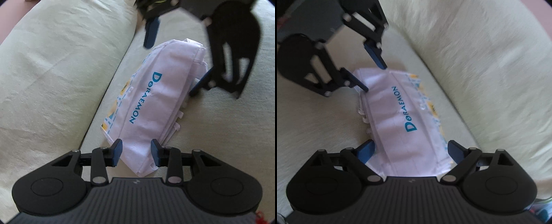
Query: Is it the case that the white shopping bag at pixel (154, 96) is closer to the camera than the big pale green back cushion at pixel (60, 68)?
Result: yes
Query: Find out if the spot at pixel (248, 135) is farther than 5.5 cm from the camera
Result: yes
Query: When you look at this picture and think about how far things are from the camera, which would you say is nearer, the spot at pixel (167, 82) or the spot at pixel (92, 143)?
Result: the spot at pixel (167, 82)
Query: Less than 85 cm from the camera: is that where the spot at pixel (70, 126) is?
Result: yes
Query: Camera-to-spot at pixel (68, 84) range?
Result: roughly 32.3 cm
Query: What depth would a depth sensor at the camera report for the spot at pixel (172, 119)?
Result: roughly 15.9 cm
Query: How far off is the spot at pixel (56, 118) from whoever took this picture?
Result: roughly 31.0 cm
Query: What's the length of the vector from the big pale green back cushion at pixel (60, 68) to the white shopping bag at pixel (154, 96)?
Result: roughly 29.8 cm
